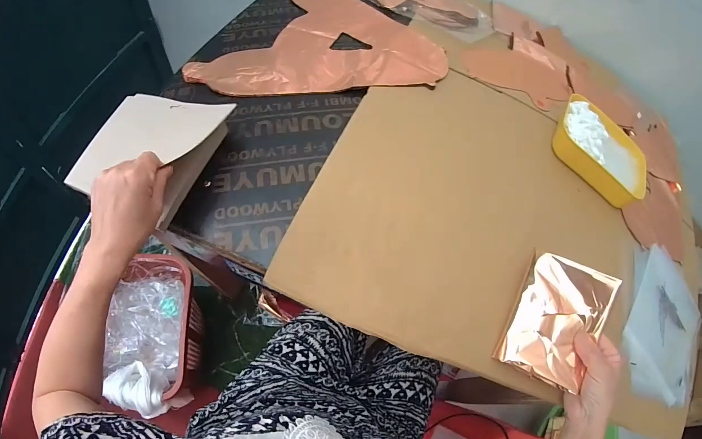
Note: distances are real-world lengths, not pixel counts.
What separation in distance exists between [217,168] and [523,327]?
1.382 feet

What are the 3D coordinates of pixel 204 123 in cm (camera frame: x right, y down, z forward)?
(-17.6, -12.1, 38.4)

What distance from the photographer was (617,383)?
0.873 feet

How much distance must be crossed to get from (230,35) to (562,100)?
0.633m

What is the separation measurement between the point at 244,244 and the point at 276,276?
5.6cm

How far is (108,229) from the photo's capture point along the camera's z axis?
259 mm

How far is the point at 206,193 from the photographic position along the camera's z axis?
1.335 ft

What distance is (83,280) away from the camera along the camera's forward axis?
0.253 m

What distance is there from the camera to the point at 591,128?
440 millimetres

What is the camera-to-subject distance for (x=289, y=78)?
0.492 meters

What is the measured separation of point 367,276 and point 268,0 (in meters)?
0.603

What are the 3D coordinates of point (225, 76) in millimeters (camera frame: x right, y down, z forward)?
(-193, -229, 488)

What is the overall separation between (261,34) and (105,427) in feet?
2.051

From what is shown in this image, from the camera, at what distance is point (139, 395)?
632 millimetres

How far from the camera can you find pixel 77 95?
0.931 metres

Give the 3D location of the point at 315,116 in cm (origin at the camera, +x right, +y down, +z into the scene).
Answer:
(-4.9, -14.5, 47.2)

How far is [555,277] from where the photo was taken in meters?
0.340
